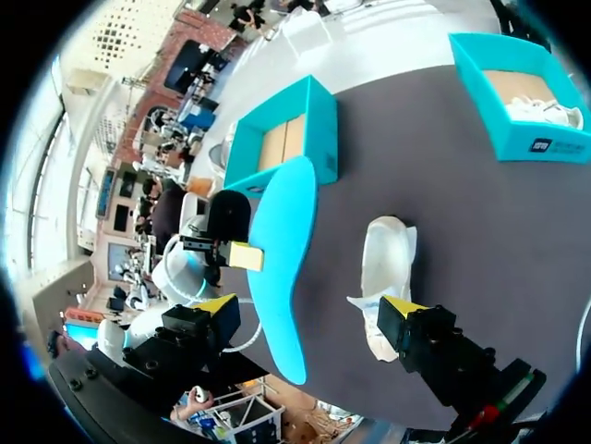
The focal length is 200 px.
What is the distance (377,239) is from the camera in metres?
0.319

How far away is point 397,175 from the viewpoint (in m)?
0.397

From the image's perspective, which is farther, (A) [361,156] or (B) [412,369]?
(A) [361,156]

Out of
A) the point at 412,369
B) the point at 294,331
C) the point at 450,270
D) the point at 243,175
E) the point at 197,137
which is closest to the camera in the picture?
the point at 412,369

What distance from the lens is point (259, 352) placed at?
23.59 inches

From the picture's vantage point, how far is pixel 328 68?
1.198 metres

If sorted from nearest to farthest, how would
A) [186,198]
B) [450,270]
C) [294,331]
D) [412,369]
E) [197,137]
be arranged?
[412,369]
[294,331]
[450,270]
[186,198]
[197,137]

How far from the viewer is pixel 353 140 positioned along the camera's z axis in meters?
0.482

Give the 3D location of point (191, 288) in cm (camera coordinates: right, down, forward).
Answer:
(-24.3, 12.5, 33.5)

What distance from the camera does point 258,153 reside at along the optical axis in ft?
2.370

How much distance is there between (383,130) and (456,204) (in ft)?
0.842

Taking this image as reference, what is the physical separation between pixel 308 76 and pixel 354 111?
16.9cm

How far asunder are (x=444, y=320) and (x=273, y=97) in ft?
2.218

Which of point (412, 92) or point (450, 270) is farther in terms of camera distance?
point (412, 92)

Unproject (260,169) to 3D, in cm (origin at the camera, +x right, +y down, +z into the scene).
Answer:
(-18.7, -22.2, 71.2)

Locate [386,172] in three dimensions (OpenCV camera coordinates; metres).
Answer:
(0.179, -0.127, 0.414)

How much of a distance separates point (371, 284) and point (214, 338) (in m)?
0.282

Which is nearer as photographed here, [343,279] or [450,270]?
[450,270]

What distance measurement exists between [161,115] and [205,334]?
6254 mm

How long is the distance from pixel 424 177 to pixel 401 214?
0.323 feet

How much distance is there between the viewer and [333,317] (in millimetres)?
445

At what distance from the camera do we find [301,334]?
0.498 metres

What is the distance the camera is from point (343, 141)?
498 mm
